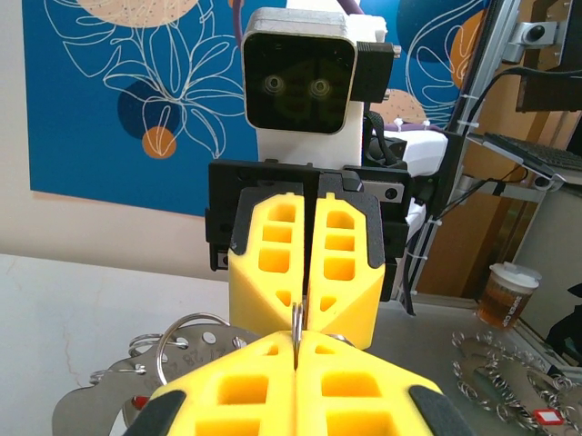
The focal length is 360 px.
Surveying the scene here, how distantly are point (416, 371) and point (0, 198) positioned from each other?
2.694ft

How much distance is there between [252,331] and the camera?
11.7 cm

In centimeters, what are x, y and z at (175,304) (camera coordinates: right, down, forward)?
(-20.9, 15.7, 64.1)

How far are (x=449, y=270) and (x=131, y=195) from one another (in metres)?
0.879

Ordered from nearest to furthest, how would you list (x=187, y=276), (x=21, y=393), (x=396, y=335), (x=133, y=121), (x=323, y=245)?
(x=323, y=245) → (x=21, y=393) → (x=133, y=121) → (x=396, y=335) → (x=187, y=276)

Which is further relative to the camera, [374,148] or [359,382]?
[374,148]

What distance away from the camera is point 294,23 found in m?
0.128

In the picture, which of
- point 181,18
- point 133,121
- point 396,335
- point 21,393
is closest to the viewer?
point 21,393

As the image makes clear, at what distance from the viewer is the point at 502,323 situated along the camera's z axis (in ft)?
2.568

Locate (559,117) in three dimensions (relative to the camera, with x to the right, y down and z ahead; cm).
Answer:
(69.8, -26.0, 92.1)

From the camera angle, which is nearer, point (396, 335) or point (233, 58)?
point (233, 58)

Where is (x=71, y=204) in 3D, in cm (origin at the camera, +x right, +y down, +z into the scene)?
(-42.6, -2.5, 68.7)

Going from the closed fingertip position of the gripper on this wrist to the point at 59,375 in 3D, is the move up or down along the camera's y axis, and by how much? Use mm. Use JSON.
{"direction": "down", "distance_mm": 170}

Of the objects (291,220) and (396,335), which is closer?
(291,220)

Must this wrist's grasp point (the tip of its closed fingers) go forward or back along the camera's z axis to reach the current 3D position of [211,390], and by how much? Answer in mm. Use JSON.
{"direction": "back", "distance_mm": 28}

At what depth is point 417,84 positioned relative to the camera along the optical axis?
26.41 inches

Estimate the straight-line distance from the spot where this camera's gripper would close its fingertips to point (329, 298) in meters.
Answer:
0.024

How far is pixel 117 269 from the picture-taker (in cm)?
70.7

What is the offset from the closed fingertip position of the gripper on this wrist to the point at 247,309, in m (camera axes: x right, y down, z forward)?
(-0.016, -0.005, 0.024)

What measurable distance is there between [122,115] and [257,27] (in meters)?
0.602

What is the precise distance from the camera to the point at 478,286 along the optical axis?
1.102m

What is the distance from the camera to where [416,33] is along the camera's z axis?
638mm

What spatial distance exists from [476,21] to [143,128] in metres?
0.636

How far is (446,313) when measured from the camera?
797 mm

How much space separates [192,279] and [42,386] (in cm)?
32.0

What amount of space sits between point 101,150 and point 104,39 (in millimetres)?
190

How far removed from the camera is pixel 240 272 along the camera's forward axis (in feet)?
0.387
